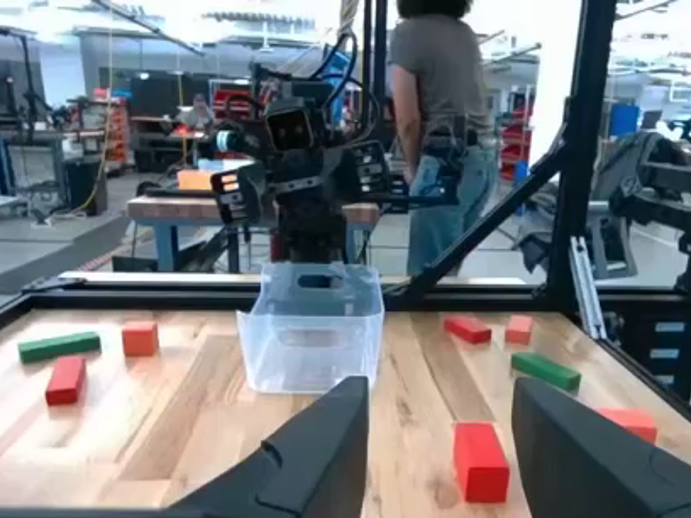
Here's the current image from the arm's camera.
To push the long green block at (41, 349) away from the long red block at (481, 464), should I put my hand on the left or right side of the long green block at (41, 349), as seen from the camera?
right

If a fog effect that thickens with distance were added to this image, which of the long red block at (481, 464) or the long green block at (41, 349) would stay more clearly visible?
the long red block

Which should a helper touch first if told to work through the objects from right to left in this photo, the long red block at (481, 464) or the long green block at (41, 349)?
the long red block

If the camera faces along -z, as in OpenGL, which would have the smaller z coordinate, the long red block at (481, 464) or the stubby orange block at (138, 330)?
the stubby orange block

Scanning the photo from top to bottom, which of the long green block at (41, 349) or the long red block at (481, 464) would you reach last?
the long red block

